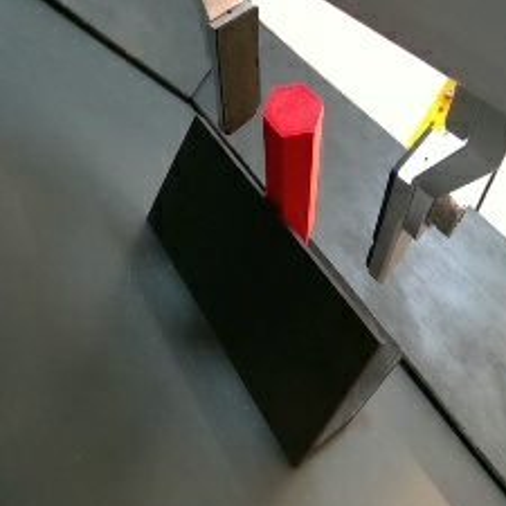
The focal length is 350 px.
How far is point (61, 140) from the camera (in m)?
0.177
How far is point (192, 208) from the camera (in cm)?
16.8
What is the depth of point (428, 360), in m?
0.332
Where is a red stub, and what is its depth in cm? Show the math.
Position in the image: (293, 113)
Edge pixels: (266, 163), (318, 163)
Size in pixels = 318 - 266 = 52 px
Real size ~ 2.0 cm
Distance = focal length * real size / size in pixels = 350 * 2.0 / 52 = 13.5 cm
